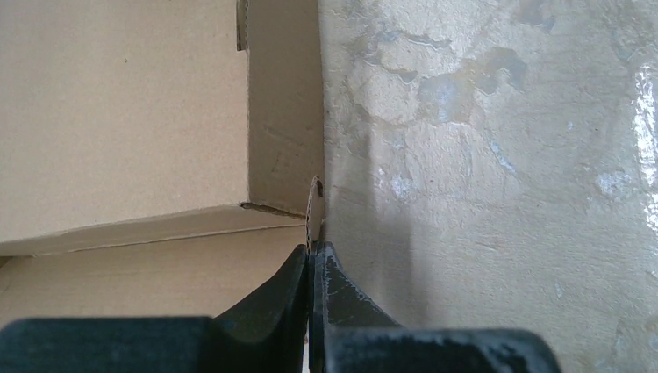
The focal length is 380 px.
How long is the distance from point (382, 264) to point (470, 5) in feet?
0.421

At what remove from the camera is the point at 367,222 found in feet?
0.586

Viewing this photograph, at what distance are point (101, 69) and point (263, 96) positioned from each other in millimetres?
94

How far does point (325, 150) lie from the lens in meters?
0.195

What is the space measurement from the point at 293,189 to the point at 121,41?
0.367 feet

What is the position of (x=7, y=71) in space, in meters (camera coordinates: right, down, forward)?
(-0.190, -0.068, 0.225)

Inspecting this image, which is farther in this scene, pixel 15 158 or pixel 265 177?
pixel 15 158

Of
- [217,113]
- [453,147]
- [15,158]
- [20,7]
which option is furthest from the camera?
[20,7]

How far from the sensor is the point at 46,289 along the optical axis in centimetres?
23.7

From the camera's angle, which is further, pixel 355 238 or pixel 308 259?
pixel 355 238

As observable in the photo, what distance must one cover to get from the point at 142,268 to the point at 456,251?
0.168m

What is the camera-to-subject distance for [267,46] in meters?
0.159

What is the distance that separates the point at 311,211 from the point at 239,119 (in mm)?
55

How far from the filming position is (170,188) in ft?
0.491

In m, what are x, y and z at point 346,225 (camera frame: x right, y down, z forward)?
(0.008, 0.019, 0.183)

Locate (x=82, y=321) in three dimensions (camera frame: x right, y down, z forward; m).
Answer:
(-0.021, 0.012, 0.033)

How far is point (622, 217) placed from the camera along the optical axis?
0.137 m

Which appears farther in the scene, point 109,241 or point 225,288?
point 109,241

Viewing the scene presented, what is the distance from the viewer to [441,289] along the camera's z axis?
0.159m

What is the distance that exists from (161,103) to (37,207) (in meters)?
0.090

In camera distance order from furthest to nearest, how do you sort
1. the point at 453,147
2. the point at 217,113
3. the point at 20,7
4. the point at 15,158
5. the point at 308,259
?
the point at 20,7
the point at 15,158
the point at 453,147
the point at 217,113
the point at 308,259

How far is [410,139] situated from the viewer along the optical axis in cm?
17.7

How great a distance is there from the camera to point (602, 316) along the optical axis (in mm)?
134
